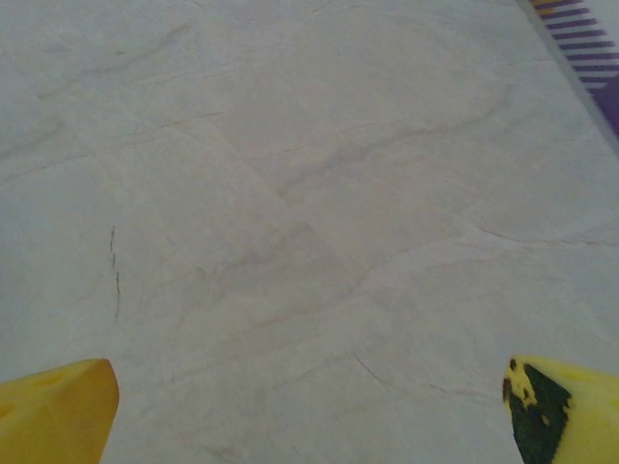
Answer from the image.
<question>Estimate the camera's range to the spot at <594, 36>.</question>
<answer>Estimated at 316 mm.</answer>
<question>From where the camera sits, does the spot at <343, 272> lie nearer than the spot at <204, 437>? (yes/no)</question>
<answer>No</answer>
<question>What is the depth value of the spot at <596, 60>?</question>
<answer>About 315 mm from the camera.</answer>
